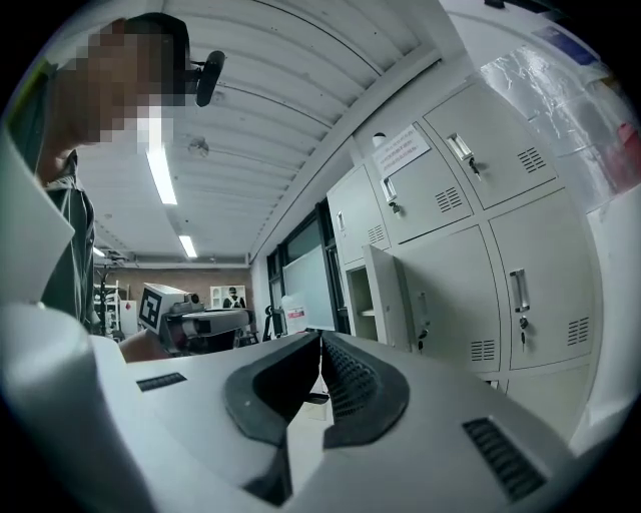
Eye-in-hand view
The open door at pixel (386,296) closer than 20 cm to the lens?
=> no
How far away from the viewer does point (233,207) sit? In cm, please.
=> 230.1 cm.
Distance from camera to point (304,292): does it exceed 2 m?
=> yes
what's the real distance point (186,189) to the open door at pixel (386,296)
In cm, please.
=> Approximately 259.7 cm.
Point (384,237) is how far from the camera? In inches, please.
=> Approximately 21.5 in.
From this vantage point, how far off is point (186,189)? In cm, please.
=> About 160.1 cm.
